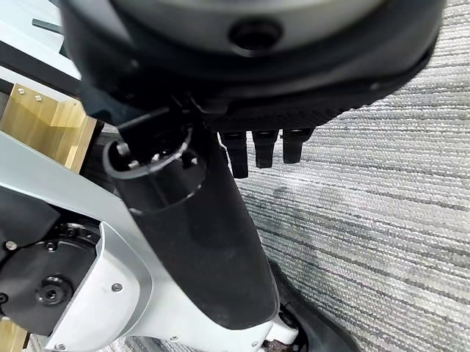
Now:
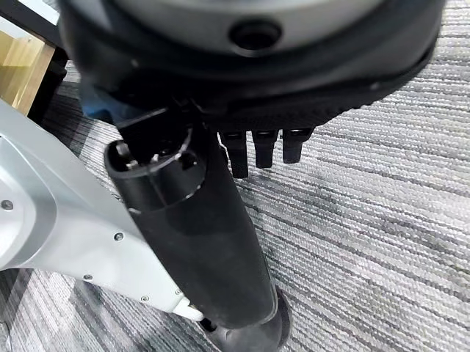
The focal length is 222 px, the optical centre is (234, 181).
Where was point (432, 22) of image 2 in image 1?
on the gripper
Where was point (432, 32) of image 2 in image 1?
on the gripper
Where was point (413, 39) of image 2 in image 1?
on the gripper
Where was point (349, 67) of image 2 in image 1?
on the gripper
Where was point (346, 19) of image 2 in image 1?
on the gripper
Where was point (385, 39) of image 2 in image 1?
on the gripper
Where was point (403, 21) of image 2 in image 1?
on the gripper
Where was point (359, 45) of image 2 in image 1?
on the gripper
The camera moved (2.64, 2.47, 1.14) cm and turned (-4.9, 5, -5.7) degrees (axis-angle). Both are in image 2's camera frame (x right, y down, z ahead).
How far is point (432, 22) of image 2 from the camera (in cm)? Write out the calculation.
In image 1: it moves with the camera, so can't triangulate
Depth by eye ≈ 4.1 cm
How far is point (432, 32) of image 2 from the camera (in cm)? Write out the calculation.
In image 1: it moves with the camera, so can't triangulate
Depth by eye ≈ 4.4 cm
